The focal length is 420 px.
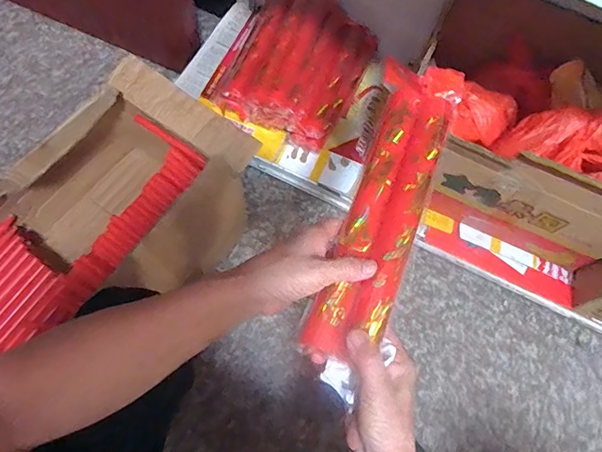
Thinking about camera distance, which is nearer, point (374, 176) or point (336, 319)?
point (336, 319)

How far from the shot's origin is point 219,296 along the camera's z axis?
33.8cm

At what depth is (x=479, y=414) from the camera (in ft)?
2.70

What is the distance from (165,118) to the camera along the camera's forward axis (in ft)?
2.47

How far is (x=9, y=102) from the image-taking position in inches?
40.14

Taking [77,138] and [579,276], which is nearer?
[77,138]

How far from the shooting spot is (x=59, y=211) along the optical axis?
89.5cm

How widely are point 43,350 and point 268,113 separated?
594 mm

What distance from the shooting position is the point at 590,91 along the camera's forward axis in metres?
0.65

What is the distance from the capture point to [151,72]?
752mm

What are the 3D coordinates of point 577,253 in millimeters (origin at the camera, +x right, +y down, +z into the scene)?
(489, 48, 749)

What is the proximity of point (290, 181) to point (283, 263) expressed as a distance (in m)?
0.49

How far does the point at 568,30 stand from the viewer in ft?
2.31

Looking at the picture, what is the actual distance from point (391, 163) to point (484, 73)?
0.51 metres

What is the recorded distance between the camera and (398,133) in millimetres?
427

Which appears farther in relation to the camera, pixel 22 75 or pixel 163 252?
pixel 22 75

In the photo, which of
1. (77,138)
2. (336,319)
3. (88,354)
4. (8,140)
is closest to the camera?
(88,354)

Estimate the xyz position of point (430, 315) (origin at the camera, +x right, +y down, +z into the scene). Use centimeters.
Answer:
(27.1, 18.7, 88.5)

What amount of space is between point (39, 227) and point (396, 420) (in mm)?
825

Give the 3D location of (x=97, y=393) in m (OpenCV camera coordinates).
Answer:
(-0.152, 0.125, 0.317)

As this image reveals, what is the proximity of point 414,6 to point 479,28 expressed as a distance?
41.5cm

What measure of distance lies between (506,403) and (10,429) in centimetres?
84.0

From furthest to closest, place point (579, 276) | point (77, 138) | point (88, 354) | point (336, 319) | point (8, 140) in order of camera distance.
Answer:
point (8, 140) > point (579, 276) > point (77, 138) > point (336, 319) > point (88, 354)
